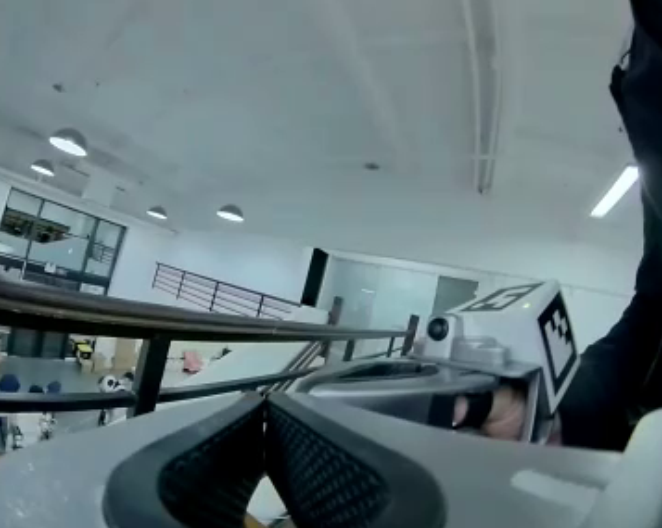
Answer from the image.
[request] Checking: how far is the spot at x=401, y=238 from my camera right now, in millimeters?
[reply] About 5238 millimeters from the camera.
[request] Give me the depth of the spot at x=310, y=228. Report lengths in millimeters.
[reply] 5712 millimeters, roughly.
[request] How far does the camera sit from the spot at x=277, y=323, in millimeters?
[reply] Looks like 1096 millimeters.
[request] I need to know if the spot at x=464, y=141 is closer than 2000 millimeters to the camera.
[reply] Nope.
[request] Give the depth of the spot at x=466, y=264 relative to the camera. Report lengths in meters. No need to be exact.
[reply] The spot at x=466, y=264 sits about 4.88 meters away.
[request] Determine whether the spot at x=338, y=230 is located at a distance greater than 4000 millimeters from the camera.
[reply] Yep.
